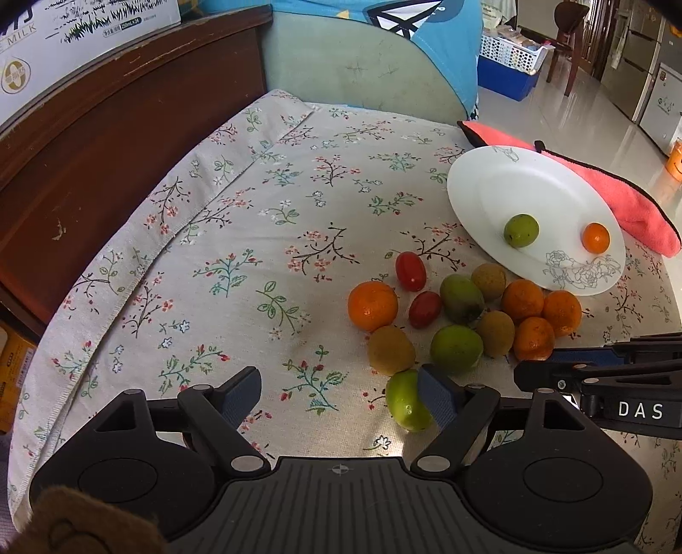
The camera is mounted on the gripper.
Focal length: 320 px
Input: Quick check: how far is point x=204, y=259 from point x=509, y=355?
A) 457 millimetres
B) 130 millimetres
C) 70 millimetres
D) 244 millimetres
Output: D
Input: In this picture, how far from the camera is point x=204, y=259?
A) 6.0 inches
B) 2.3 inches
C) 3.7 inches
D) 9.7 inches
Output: D
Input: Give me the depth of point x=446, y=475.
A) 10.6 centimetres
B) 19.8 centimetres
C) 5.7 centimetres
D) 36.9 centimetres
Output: C
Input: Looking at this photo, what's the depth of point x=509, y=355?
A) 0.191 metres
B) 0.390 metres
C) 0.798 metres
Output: A
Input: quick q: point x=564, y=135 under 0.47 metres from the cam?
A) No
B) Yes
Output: A
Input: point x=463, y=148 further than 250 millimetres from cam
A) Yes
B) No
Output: A
